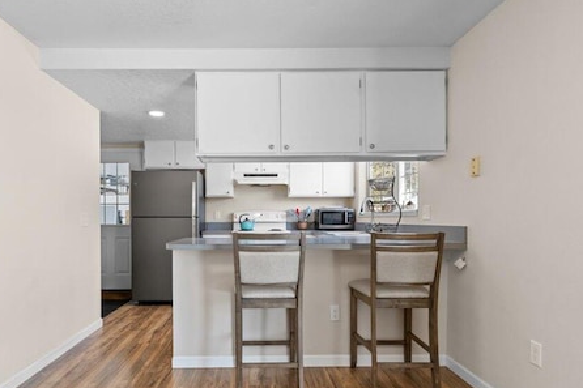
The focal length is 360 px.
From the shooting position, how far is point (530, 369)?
1.91 m

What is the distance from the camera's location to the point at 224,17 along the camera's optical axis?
7.28ft

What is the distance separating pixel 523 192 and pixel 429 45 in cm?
130

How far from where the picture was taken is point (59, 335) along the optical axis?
2.58 m

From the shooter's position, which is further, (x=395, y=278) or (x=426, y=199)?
(x=426, y=199)

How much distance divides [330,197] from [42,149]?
3477 mm

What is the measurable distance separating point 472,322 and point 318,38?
6.98 feet

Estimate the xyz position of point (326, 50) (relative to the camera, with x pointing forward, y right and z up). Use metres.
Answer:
(2.72, 0.23, 1.02)

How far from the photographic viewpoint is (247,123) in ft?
8.80

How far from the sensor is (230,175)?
4742 mm

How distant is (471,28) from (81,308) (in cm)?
368

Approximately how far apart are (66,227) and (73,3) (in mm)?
1690

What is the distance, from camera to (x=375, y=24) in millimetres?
2423

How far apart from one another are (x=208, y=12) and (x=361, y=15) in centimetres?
91

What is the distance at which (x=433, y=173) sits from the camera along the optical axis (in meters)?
2.94

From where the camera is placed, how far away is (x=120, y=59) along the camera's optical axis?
2.51 meters

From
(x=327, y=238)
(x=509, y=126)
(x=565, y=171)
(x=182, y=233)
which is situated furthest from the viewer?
(x=182, y=233)

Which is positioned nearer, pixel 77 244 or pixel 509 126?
pixel 509 126

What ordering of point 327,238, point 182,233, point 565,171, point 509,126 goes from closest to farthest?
point 565,171 → point 509,126 → point 327,238 → point 182,233

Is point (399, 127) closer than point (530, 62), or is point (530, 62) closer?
point (530, 62)

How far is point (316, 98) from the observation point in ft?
8.98

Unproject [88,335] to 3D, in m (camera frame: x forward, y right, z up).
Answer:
(3.03, -1.86, -1.29)

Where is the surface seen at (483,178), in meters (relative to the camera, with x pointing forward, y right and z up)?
(2.37, 1.16, 0.08)
